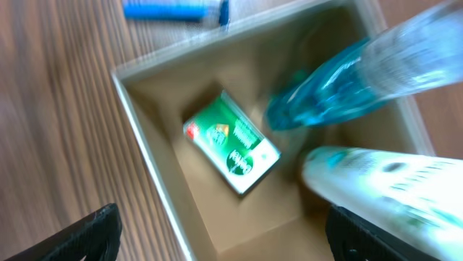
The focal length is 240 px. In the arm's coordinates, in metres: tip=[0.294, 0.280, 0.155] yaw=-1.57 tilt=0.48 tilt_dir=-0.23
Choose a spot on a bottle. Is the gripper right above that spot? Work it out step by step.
Bottle: pixel (394, 65)
Where the gripper would land: (212, 166)
Error right in the image ≈ 0.071 m
Error up in the image ≈ 0.063 m
Image right, in the arm's axes = (cos(yaw), sin(yaw)) = (cos(-1.57), sin(-1.57)) = (0.001, -1.000)
Image up, in the arm's axes = (-sin(yaw), cos(yaw)) = (1.000, 0.001)
Move = error right × image right + error up × image up = 0.071 × (0.001, -1.000) + 0.063 × (1.000, 0.001) = (0.063, -0.071) m
Target = tip + move = (0.294, 0.280) + (0.063, -0.071) = (0.357, 0.209) m
Distance to move = √(0.063² + (-0.071)²) = 0.095 m
Lined up (within 0.02 m)? 0.095 ≥ 0.02, so no
